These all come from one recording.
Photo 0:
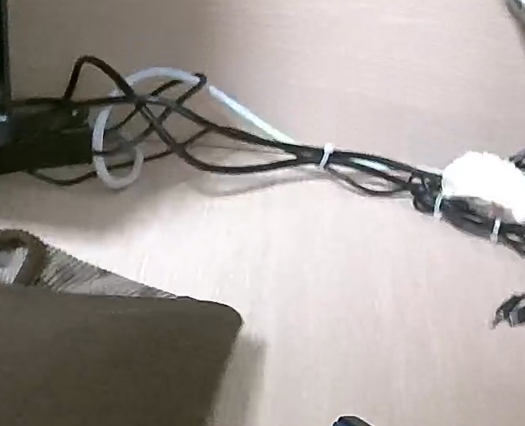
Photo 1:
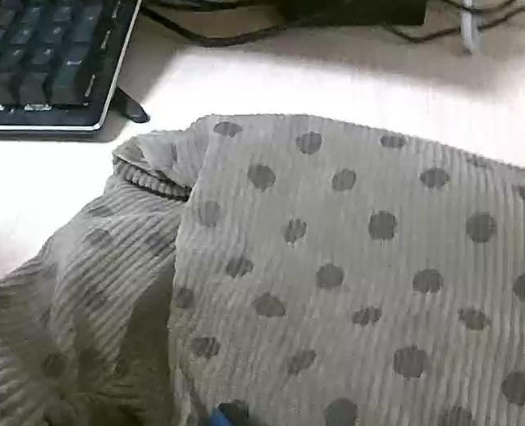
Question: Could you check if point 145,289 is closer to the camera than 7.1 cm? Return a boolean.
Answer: False

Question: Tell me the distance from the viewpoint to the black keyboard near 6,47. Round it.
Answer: Approximately 26 cm.

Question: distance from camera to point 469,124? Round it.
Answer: Approximately 26 cm.

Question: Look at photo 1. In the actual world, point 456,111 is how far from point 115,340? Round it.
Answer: Approximately 20 cm.

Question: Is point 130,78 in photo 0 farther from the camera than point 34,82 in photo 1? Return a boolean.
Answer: True

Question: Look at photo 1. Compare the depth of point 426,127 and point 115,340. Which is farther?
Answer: Point 426,127.

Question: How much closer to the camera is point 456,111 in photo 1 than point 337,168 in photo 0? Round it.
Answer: 18 cm.

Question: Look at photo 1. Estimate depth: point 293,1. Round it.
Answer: Approximately 36 cm.

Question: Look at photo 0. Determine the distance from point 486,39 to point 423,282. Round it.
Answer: Approximately 21 cm.

